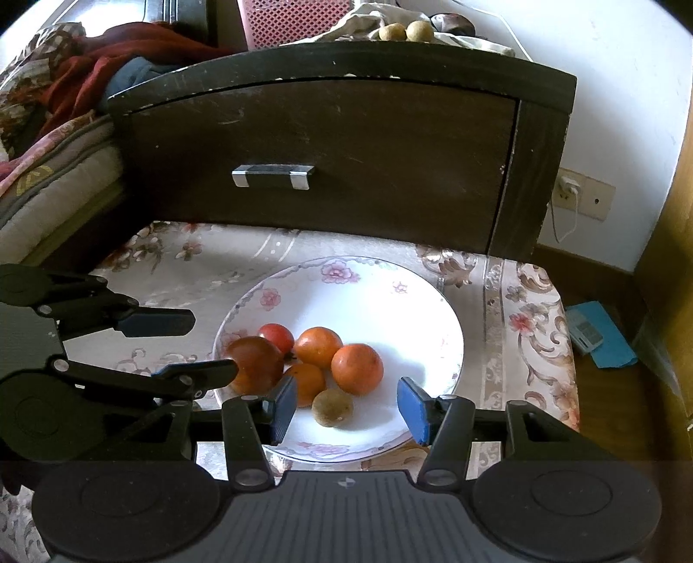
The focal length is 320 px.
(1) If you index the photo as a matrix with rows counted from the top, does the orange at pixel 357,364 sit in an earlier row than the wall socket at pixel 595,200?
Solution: no
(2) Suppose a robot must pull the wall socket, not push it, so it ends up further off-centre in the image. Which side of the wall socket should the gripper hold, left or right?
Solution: right
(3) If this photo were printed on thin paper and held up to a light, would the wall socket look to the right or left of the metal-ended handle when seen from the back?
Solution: left
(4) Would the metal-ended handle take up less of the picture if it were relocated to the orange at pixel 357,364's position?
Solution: no
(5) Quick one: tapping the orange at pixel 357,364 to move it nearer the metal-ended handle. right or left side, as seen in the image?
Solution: right
